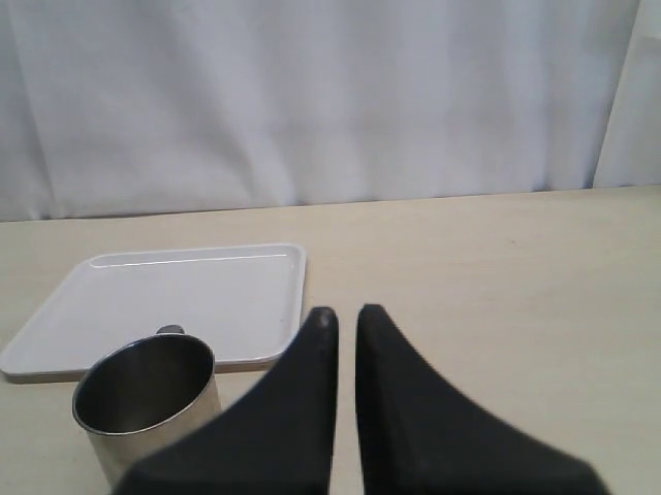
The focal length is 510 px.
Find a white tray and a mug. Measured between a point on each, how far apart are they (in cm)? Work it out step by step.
White tray: pixel (234, 298), depth ≈ 53.6 cm
Mug: pixel (150, 392), depth ≈ 35.8 cm
Offset in the image plane ≈ 4.8 cm
Depth offset = 53.6 - 35.8 = 17.8 cm
Total distance = sqrt(offset in the image plane^2 + depth offset^2) = sqrt(4.8^2 + 17.8^2) = 18.4 cm
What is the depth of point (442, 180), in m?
0.72
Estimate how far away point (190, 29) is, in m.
0.62
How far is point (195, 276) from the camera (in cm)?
58.2
